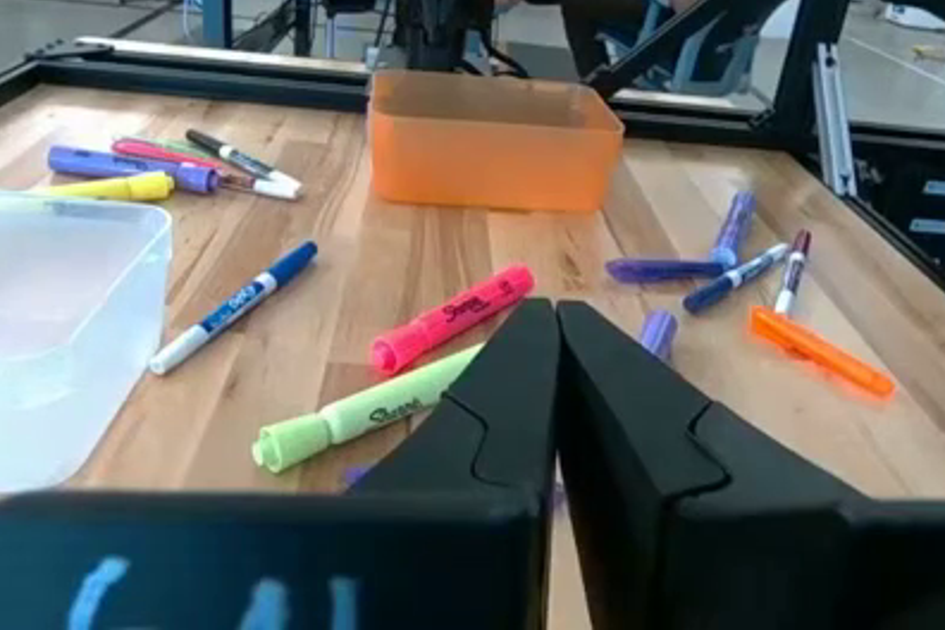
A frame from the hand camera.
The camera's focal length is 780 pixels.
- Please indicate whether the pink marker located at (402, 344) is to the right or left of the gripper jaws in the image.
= left
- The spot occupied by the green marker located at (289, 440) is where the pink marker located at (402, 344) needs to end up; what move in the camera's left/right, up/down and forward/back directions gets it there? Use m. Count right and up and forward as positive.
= -0.04, -0.03, -0.06
